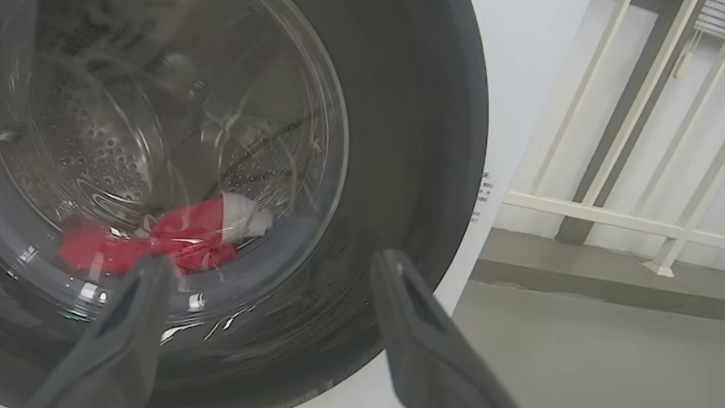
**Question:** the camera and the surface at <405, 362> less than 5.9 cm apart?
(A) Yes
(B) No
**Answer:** (B)

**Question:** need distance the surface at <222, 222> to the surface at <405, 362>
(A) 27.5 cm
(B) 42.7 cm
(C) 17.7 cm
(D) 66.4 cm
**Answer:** (B)

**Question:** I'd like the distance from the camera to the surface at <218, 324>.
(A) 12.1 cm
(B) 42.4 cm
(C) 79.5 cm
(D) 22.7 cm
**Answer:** (B)

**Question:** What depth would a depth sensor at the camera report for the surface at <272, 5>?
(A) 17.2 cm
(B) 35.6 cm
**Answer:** (B)

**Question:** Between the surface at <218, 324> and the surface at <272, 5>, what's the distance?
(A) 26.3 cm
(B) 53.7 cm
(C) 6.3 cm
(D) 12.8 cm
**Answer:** (A)

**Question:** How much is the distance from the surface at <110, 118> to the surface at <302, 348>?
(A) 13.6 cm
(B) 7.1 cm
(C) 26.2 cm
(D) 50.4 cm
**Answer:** (C)

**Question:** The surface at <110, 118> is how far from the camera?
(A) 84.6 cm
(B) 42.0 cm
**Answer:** (B)

